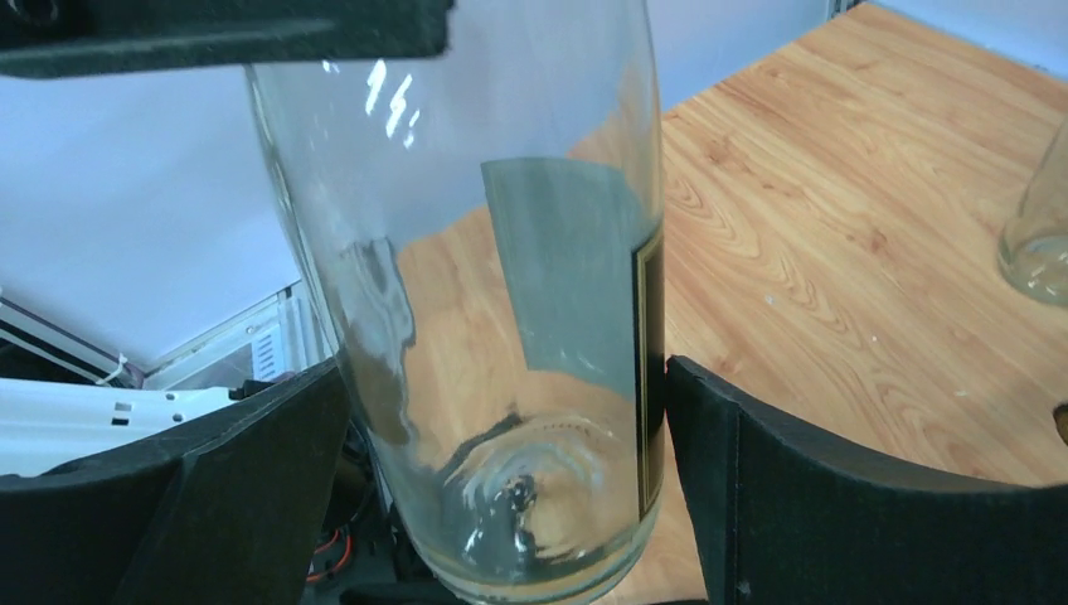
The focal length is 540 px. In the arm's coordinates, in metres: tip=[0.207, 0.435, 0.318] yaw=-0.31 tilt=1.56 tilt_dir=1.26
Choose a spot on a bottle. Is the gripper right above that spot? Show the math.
Bottle: at (465, 364)
Spot straight below the gripper: (646, 594)
Offset right in the picture ≈ 0.001 m
Offset up in the picture ≈ -0.017 m, ignoring height (the point only appears above the landing spot because of the viewpoint)
Picture right, in the arm's axes = (cos(yaw), sin(yaw)) = (cos(-0.31), sin(-0.31)) = (0.952, -0.305)
Picture up, in the arm's axes = (-sin(yaw), cos(yaw)) = (0.305, 0.952)
Move = offset right × picture right + offset up × picture up = 0.001 × (0.952, -0.305) + (-0.017) × (0.305, 0.952) = (-0.004, -0.016) m
New position = tip + move = (0.207, 0.435) + (-0.004, -0.016) = (0.203, 0.419) m
Distance to move = √((-0.004)² + (-0.016)²) = 0.016 m
Lined up (within 0.02 m)? 0.016 < 0.02, so yes
